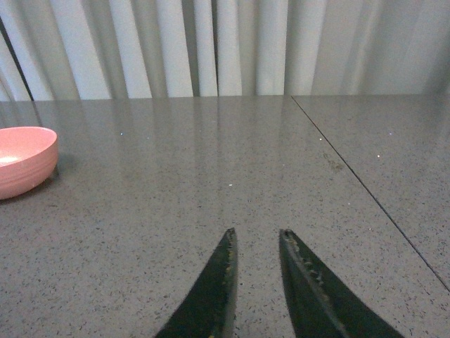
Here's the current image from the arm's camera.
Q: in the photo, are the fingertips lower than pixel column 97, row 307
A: No.
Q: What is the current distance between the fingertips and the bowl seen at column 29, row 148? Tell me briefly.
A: It's 16.5 inches.
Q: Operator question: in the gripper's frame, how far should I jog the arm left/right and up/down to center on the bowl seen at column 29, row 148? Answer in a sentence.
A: Move the gripper 11.4 inches to the left and 3.9 inches down.
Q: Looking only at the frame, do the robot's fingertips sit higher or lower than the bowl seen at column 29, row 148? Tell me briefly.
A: The robot's fingertips are lower in the frame.
